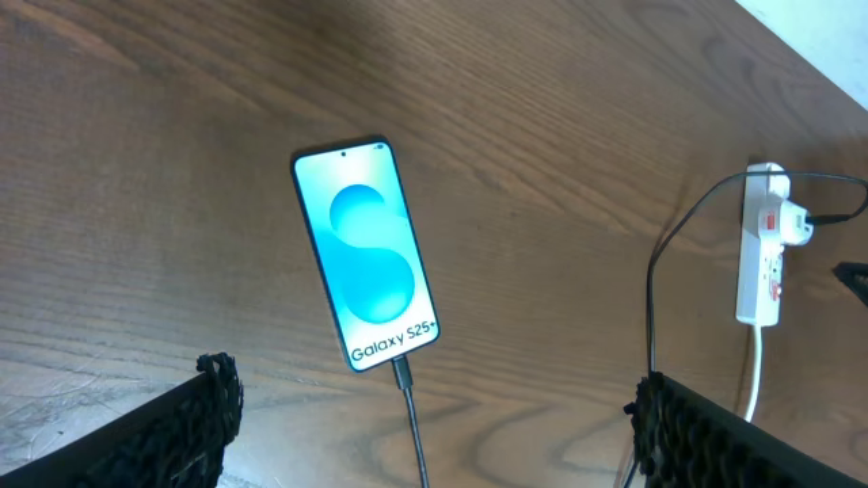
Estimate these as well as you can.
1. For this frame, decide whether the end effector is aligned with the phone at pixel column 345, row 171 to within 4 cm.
No.
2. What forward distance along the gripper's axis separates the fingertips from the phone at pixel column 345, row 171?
229 mm.
